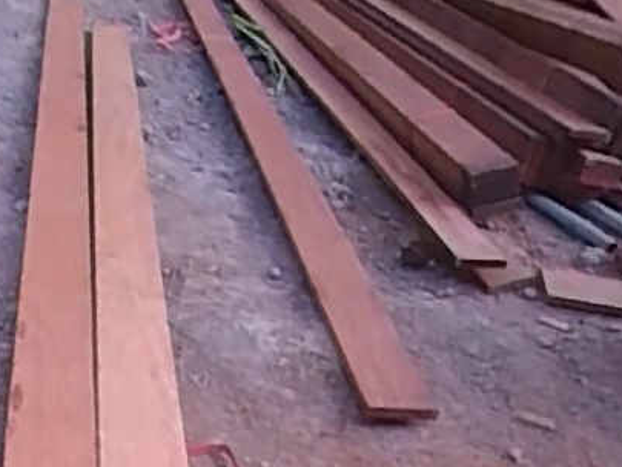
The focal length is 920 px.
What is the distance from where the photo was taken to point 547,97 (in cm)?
133.0

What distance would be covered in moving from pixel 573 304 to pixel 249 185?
42.7cm

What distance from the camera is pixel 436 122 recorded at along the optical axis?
4.104 feet

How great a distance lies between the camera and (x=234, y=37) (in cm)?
176.8

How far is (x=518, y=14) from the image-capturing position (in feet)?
4.872

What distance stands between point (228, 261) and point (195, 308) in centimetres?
11.4

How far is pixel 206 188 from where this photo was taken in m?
1.175

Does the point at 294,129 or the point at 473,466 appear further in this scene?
the point at 294,129

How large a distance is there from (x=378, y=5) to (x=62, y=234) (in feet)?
3.450

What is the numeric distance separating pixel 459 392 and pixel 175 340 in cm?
26.7

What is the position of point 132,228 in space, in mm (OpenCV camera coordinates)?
(-196, -6, 1011)

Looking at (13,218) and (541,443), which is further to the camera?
(13,218)

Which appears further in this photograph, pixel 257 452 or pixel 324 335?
pixel 324 335

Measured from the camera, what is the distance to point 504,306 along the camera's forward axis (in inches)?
40.00

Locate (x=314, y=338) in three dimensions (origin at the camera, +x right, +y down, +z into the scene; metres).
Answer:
(0.003, 0.099, 0.868)

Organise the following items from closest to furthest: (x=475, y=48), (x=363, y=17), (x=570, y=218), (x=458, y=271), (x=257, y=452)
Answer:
(x=257, y=452)
(x=458, y=271)
(x=570, y=218)
(x=475, y=48)
(x=363, y=17)

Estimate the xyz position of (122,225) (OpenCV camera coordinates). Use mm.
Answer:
(-210, -9, 1019)

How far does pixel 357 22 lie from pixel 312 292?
103.8 cm

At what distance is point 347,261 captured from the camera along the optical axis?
3.433ft

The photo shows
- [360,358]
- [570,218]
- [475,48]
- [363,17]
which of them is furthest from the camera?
[363,17]

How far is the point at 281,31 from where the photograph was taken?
6.095 feet

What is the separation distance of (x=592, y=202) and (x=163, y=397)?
2.298 feet

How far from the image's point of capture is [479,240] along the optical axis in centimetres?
105.9
